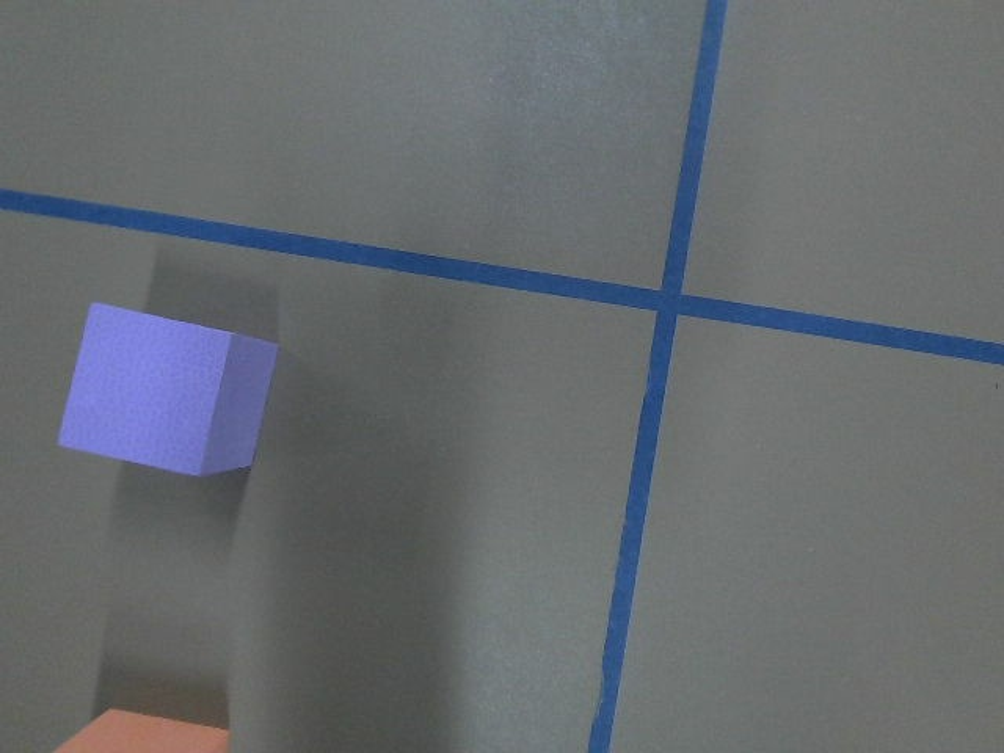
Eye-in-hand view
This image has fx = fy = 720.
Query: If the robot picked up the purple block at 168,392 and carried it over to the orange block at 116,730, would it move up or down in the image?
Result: Down
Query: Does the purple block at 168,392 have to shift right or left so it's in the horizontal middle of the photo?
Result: Right
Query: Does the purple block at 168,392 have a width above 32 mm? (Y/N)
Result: Y
